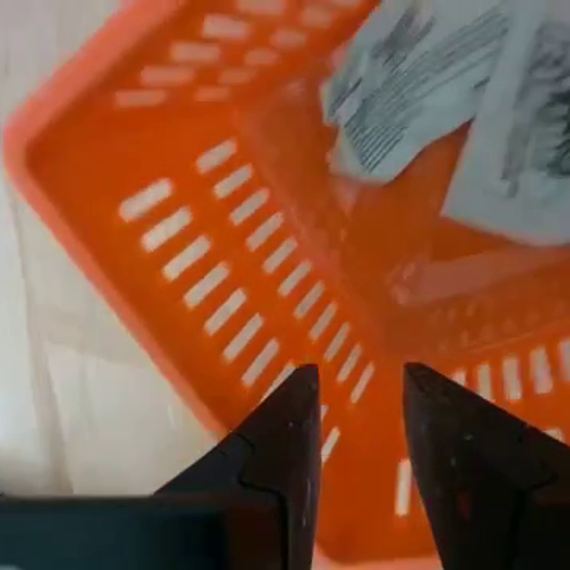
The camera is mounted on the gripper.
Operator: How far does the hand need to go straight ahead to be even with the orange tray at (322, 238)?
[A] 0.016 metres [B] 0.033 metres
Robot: B
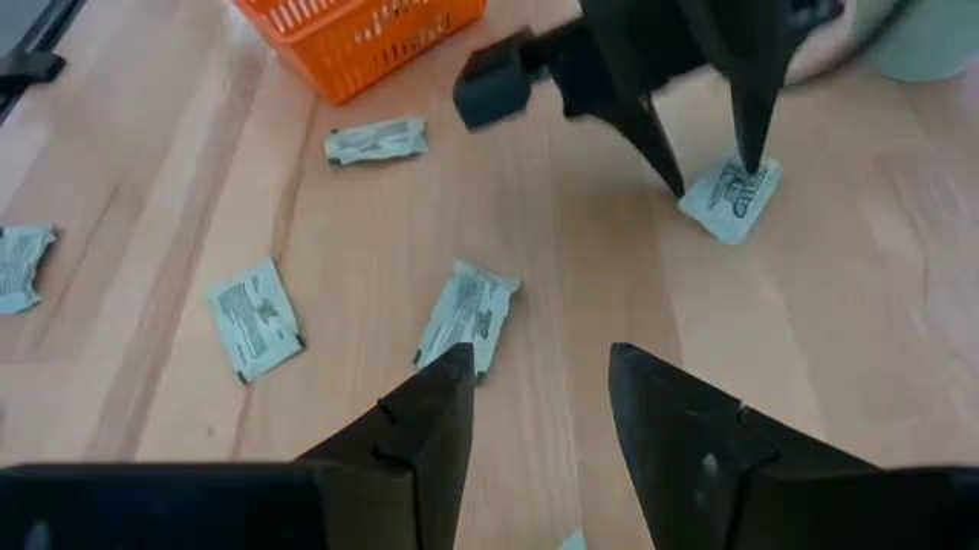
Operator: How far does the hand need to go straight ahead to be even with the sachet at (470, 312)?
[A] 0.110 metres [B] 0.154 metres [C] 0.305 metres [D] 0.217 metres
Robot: A
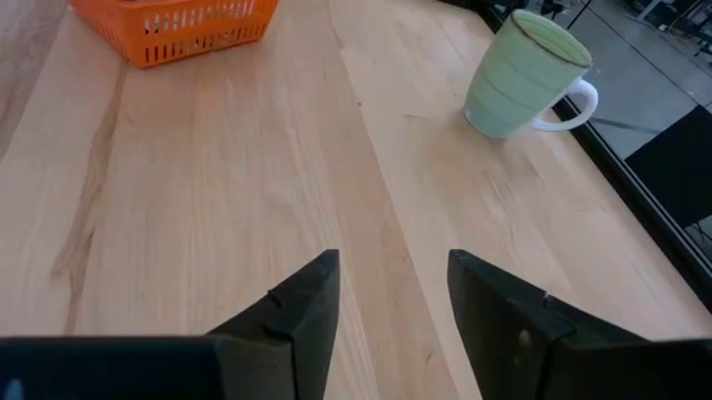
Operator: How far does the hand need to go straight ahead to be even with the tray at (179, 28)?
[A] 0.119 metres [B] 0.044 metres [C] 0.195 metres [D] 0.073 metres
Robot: C
